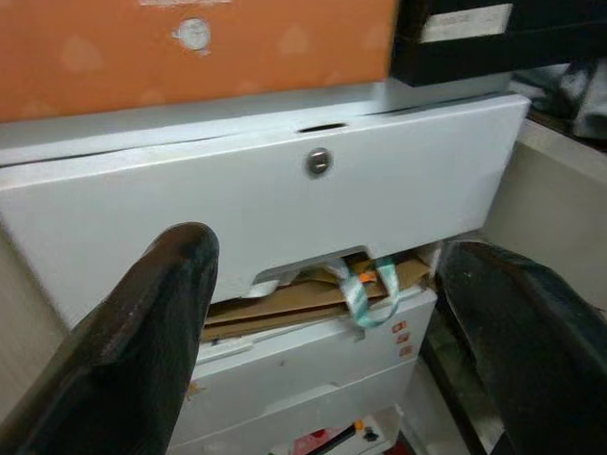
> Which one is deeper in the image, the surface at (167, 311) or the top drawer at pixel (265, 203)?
top drawer at pixel (265, 203)
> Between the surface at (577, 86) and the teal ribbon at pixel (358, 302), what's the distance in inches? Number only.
12.0
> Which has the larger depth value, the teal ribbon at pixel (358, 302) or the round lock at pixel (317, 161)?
teal ribbon
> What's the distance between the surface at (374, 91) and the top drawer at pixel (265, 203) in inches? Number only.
4.8
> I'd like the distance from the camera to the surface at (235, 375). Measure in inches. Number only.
18.6
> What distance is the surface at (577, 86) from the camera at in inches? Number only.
13.7
